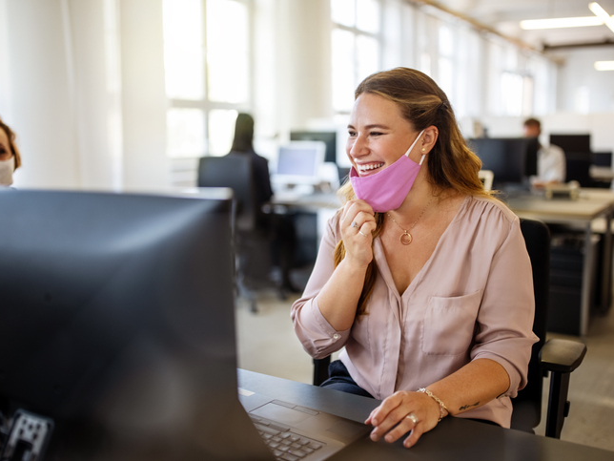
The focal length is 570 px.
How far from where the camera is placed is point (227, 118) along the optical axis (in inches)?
249

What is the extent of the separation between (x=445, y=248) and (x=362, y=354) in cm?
31

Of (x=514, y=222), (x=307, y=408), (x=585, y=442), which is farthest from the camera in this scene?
(x=585, y=442)

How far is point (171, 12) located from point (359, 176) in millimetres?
4866

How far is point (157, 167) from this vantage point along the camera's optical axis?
488 centimetres

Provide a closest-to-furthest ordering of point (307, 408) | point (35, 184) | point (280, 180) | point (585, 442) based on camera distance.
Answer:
point (307, 408)
point (585, 442)
point (35, 184)
point (280, 180)

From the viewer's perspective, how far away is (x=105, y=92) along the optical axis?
4.38m

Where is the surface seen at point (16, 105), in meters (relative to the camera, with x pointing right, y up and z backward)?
(-1.97, 0.85, -3.90)

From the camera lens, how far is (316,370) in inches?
58.2

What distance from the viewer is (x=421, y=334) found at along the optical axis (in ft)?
3.98

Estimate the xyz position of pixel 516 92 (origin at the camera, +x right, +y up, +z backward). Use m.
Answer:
(5.01, 3.31, -13.45)

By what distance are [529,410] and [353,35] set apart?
24.0 ft

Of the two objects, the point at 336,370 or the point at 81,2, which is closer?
the point at 336,370

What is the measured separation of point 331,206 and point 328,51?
350 centimetres

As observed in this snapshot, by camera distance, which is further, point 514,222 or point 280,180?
point 280,180

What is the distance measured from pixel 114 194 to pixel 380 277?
795 mm

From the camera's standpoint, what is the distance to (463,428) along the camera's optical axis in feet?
2.97

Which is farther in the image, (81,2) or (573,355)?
(81,2)

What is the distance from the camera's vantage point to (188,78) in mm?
5841

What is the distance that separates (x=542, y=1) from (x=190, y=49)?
6959mm

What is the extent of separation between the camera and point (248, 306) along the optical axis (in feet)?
13.7

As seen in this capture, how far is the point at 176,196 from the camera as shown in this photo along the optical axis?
1.83 ft

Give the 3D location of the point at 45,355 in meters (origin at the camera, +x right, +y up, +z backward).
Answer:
(-0.30, -0.14, -0.65)
